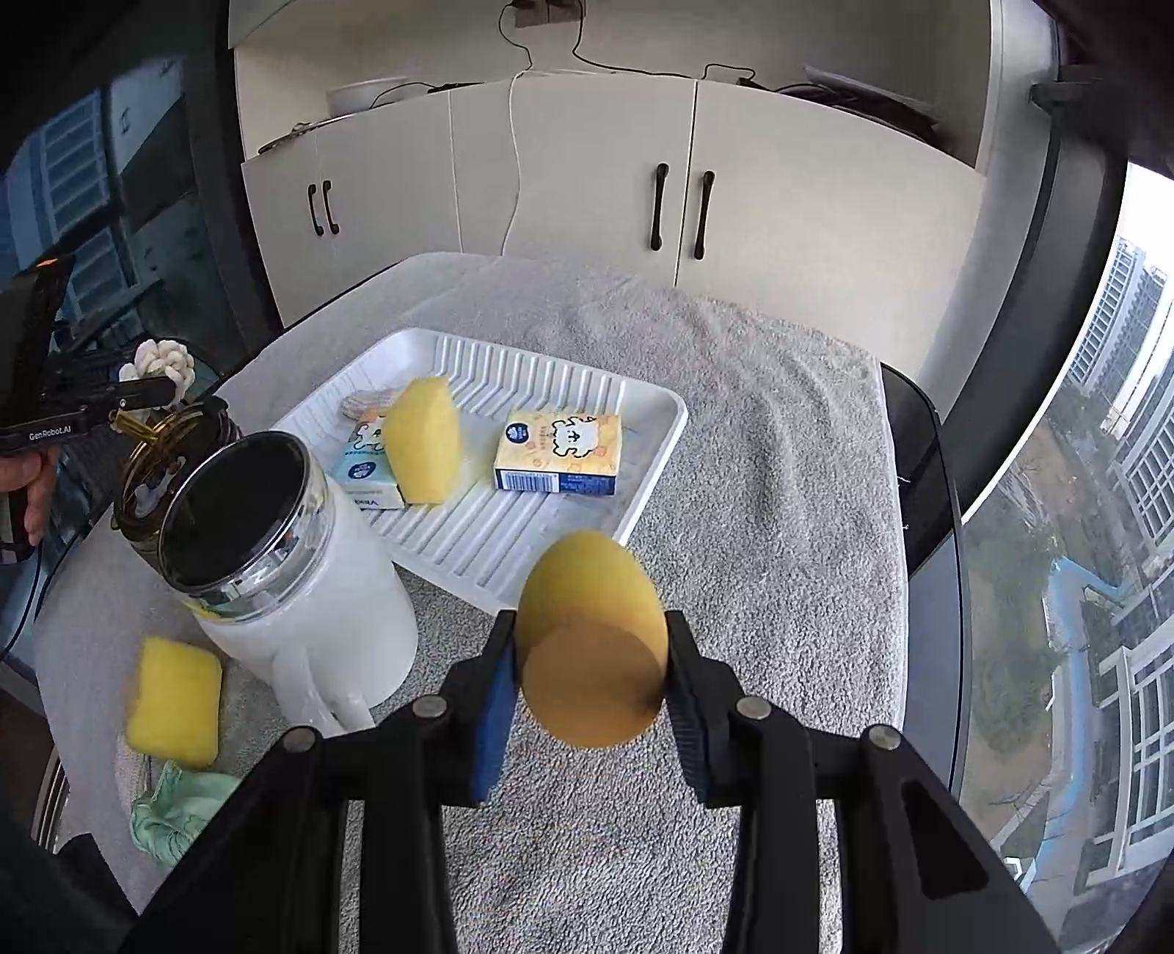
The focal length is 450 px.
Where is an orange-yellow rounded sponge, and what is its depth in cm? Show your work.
Position in the image: (588, 627)
Opposite edges: (516, 649), (665, 628)
Apparent span = √((665 − 516)² + (649 − 628)²) = 150 px
Actual span ≈ 3.4 cm
Distance = focal length × actual span ÷ apparent span = 450 × 3.4 ÷ 150 = 10.2 cm
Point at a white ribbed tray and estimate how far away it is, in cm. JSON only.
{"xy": [475, 544], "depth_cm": 25.7}
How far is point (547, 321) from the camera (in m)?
0.436
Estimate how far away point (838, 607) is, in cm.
22.9
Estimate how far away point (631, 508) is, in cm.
23.8
